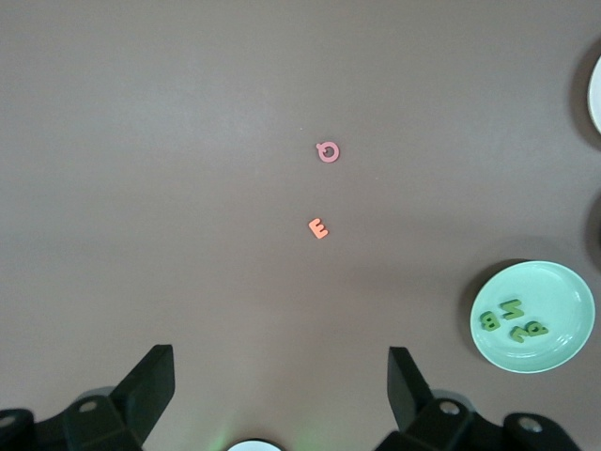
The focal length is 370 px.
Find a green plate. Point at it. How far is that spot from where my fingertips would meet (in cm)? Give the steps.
Where the fingertips would meet: pixel (280, 367), depth ≈ 16.4 cm
Green plate: pixel (556, 289), depth ≈ 60.9 cm
Forward = object depth - fingertip depth = 60.9 - 16.4 = 44.5 cm
Right of the fingertips ≈ 43.7 cm
Down from the fingertips ≈ 4.0 cm
Total distance = √(forward² + right² + down²) = √(44.5² + 43.7² + 4.0²) = 62.5 cm
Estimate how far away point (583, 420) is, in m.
0.653
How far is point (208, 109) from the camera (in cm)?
59.4
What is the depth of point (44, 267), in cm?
66.0
